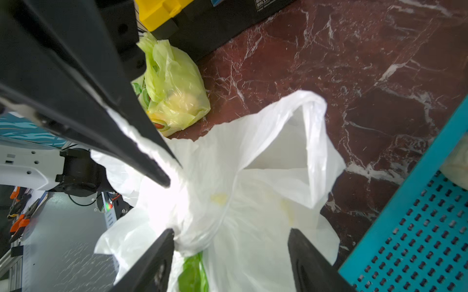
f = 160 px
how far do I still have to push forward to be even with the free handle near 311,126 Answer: 0.018 meters.
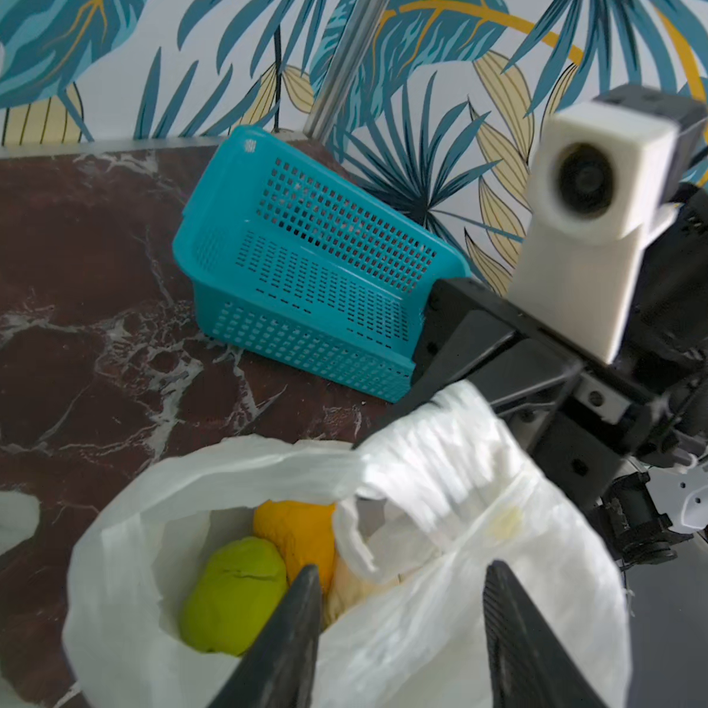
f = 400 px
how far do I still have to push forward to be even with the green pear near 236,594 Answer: 0.092 meters.
